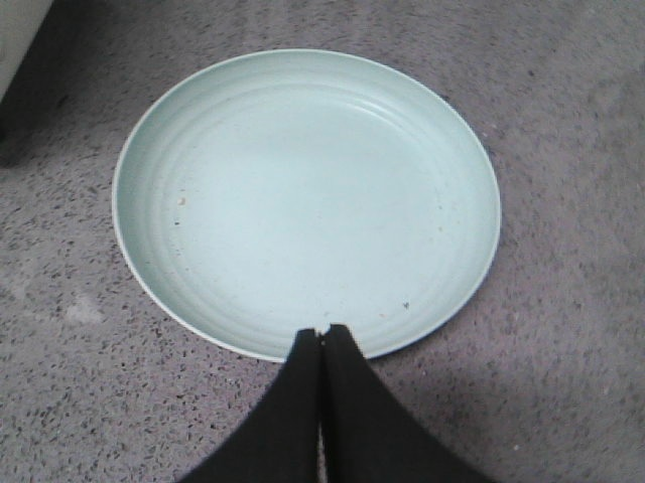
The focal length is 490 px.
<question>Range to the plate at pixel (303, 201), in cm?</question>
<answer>The estimated depth of the plate at pixel (303, 201) from the camera is 28.2 cm.</answer>
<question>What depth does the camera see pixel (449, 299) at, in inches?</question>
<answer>The depth of pixel (449, 299) is 9.5 in.</answer>
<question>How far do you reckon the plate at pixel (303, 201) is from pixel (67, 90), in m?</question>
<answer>Measured point to point, the plate at pixel (303, 201) and pixel (67, 90) are 0.169 m apart.</answer>
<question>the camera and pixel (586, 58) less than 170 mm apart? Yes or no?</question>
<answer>No</answer>
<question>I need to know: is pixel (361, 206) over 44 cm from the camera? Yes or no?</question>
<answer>No</answer>
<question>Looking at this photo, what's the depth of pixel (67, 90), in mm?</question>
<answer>Pixel (67, 90) sits 313 mm from the camera.</answer>
